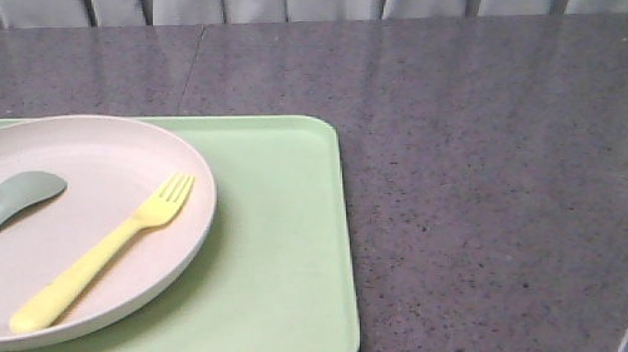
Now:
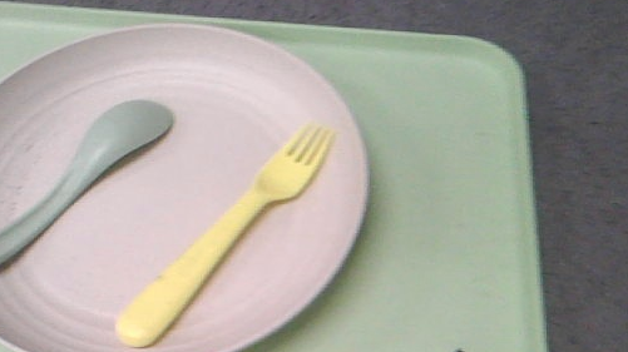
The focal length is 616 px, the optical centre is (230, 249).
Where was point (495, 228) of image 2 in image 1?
[322, 232]
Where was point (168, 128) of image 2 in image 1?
[62, 190]
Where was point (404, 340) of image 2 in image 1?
[252, 310]
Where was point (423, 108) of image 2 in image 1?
[266, 163]
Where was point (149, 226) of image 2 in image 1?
[43, 256]
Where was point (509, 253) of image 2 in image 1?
[332, 246]
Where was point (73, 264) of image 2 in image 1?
out of view
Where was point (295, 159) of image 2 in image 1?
[165, 199]
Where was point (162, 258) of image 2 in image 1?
[53, 277]
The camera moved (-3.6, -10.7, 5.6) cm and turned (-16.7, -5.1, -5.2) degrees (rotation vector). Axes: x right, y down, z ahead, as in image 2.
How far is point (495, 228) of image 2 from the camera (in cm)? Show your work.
In image 1: (322, 232)
Lens distortion: small
Without the rotation = (322, 232) rotated by (16.7, 5.1, 5.2) degrees = (395, 55)
Disparity in y = 55 - 228 = -173 px
Pixels from centre = 55 - 249 = -194 px
Depth = (focal length · move down - pixels from centre · move ahead) / disparity = (616 · (-10.7) - (-194) · 5.6) / (-173) = (-6591.2 - (-1086.4)) / (-173) = -5504.8 / (-173) = 31.8 cm
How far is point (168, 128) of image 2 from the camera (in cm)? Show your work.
In image 1: (62, 190)
Lens distortion: small
Without the rotation = (62, 190) rotated by (16.7, 5.1, 5.2) degrees = (124, -13)
Disparity in y = -13 - 128 = -141 px
Pixels from centre = -13 - 249 = -262 px
Depth = (focal length · move down - pixels from centre · move ahead) / disparity = (616 · (-10.7) - (-262) · 5.6) / (-141) = (-6591.2 - (-1467.2)) / (-141) = -5124 / (-141) = 36.3 cm
